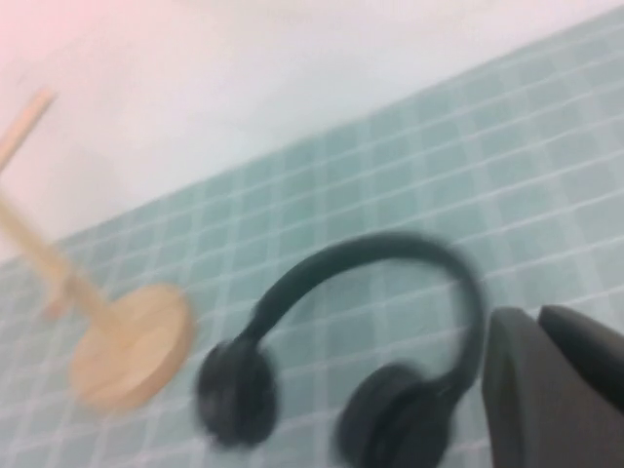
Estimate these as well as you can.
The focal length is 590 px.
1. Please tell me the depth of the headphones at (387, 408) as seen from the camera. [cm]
Looks like 34.4 centimeters.
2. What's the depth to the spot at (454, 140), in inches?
23.7 inches, roughly.
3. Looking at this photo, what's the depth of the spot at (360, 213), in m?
0.585 meters or so.
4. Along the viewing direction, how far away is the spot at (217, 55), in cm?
I'd say 64.2 centimeters.
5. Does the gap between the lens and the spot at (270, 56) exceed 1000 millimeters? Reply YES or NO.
NO
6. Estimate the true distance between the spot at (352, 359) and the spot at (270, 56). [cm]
Around 35.5 centimeters.
